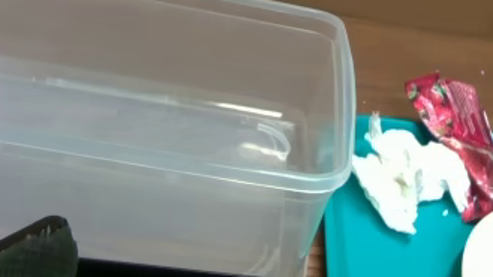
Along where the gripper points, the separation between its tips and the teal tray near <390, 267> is 145 mm.
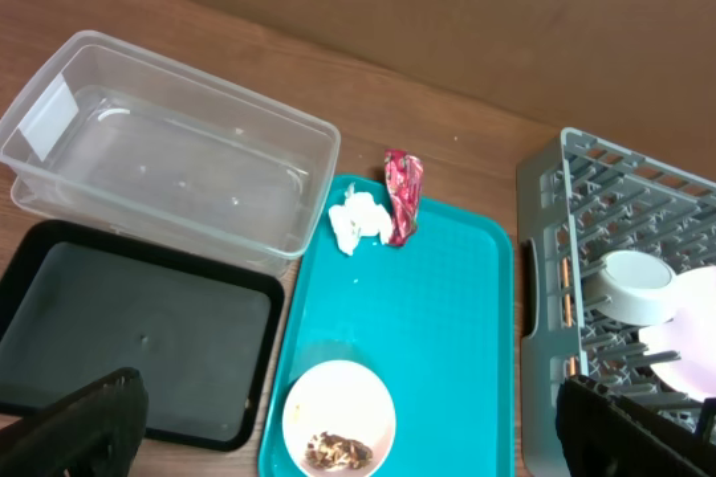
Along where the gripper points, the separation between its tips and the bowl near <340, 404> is 279 mm.
